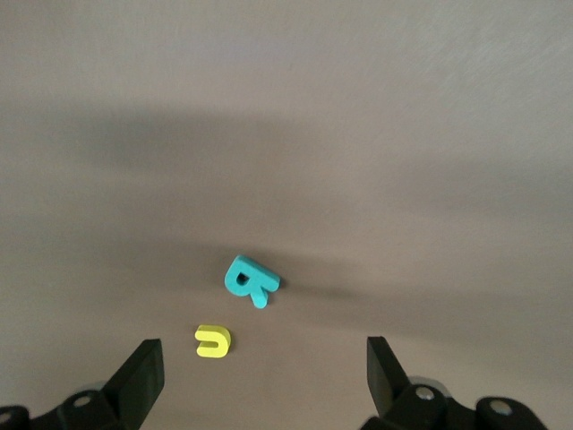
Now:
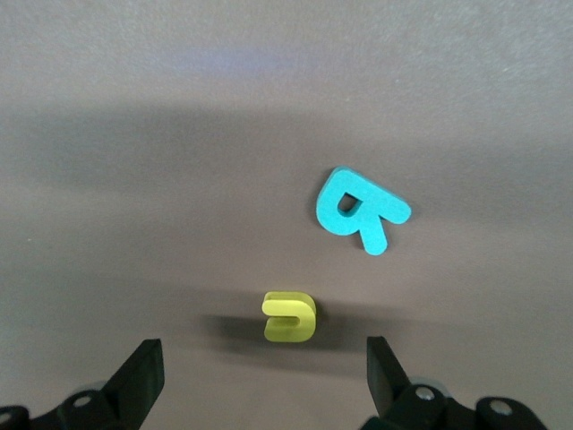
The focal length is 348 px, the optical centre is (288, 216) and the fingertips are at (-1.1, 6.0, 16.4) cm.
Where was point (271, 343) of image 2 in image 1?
[201, 357]
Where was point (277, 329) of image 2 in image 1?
[204, 349]
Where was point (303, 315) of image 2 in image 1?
[220, 341]
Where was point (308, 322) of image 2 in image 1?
[224, 345]
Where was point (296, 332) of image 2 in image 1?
[217, 351]
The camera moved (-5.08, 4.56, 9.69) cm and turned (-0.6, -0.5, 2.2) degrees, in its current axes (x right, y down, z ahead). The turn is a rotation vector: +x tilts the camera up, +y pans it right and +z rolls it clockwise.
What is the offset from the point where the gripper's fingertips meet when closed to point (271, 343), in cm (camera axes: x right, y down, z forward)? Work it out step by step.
Same point in image 1: (201, 357)
Lens distortion: small
Corrected for the turn = (201, 357) rotated by (0.6, 0.5, -2.2) degrees = (210, 356)
Disparity in x = 210 − 271 = -61 px
Pixels from centre = 210 − 288 = -78 px
Depth = (focal length × move right − pixels from centre × move ahead) ÷ disparity = (348 × (-5.08) − (-78) × 9.69) ÷ (-61) = (-1767.84 − (-755.82)) ÷ (-61) = -1012.02 ÷ (-61) = 16.6 cm
Right of the camera = (x − centre x) × depth ÷ focal length = (271 − 288) × 16.6 ÷ 348 = -0.8 cm
Down from the camera = (y − centre y) × depth ÷ focal length = (343 − 216) × 16.6 ÷ 348 = 6.1 cm
From the fingertips = (right, down, depth) − fingertips = (-0.8, 6.1, 16.6) − (-1.1, 6.0, 16.4) = (0.3, 0.1, 0.2) cm
Between the fingers? yes
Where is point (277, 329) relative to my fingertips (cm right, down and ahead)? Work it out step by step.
Same point in image 1: (204, 349)
Lens distortion: small
Corrected for the turn = (204, 349) rotated by (0.6, 0.5, -2.2) degrees = (213, 348)
Disparity in x = 213 − 277 = -64 px
Pixels from centre = 213 − 288 = -75 px
Depth = (focal length × move right − pixels from centre × move ahead) ÷ disparity = (348 × (-5.08) − (-75) × 9.69) ÷ (-64) = (-1767.84 − (-726.75)) ÷ (-64) = -1041.09 ÷ (-64) = 16.3 cm
Right of the camera = (x − centre x) × depth ÷ focal length = (277 − 288) × 16.3 ÷ 348 = -0.5 cm
Down from the camera = (y − centre y) × depth ÷ focal length = (329 − 216) × 16.3 ÷ 348 = 5.3 cm
From the fingertips = (right, down, depth) − fingertips = (-0.5, 5.3, 16.3) − (-1.1, 6.0, 16.4) = (0.6, -0.7, -0.1) cm
Between the fingers? yes
